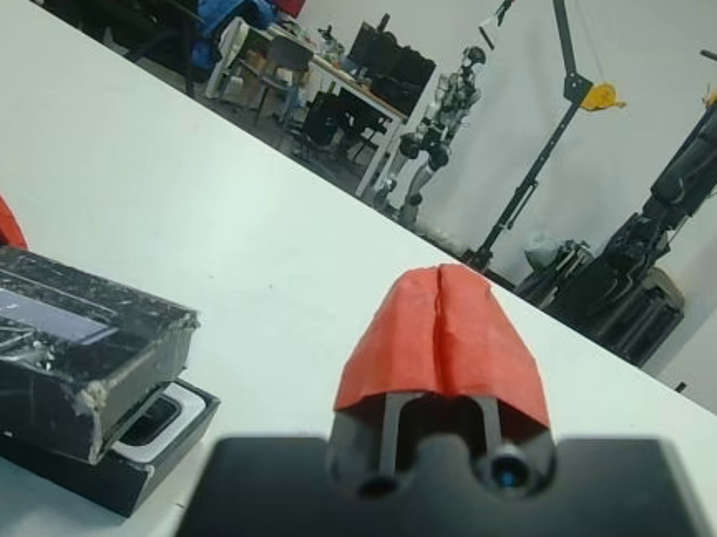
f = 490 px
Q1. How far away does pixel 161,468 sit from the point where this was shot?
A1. roughly 17cm

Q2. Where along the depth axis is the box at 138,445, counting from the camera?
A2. roughly 16cm

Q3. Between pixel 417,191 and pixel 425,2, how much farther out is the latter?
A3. roughly 65cm

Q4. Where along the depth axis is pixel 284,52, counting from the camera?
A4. roughly 364cm

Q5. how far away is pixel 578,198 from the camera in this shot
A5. roughly 296cm

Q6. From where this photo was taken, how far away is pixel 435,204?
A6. roughly 330cm

